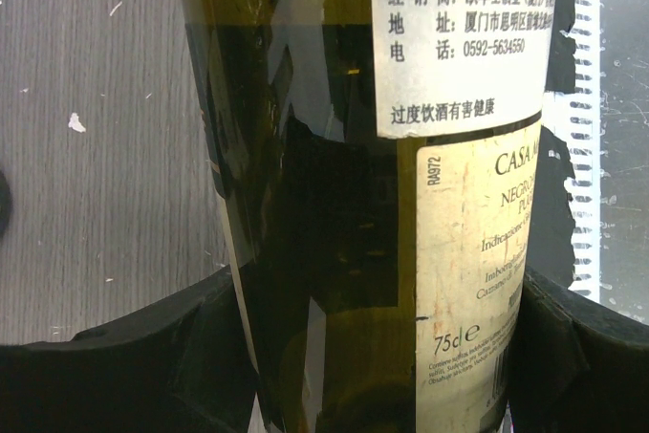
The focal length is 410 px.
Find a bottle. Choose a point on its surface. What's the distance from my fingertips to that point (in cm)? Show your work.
Where the fingertips would meet: at (380, 257), depth ≈ 14.9 cm
Bottle: at (369, 76), depth ≈ 5.9 cm
Forward = object depth − fingertip depth = 5.9 − 14.9 = -9.0 cm
Right of the fingertips ≈ 0.0 cm
Down from the fingertips ≈ -3.7 cm
Total distance = √(forward² + right² + down²) = √((-9.0)² + 0.0² + (-3.7)²) = 9.7 cm
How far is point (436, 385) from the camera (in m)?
0.083
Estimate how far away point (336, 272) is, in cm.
7.1
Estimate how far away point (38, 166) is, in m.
0.207
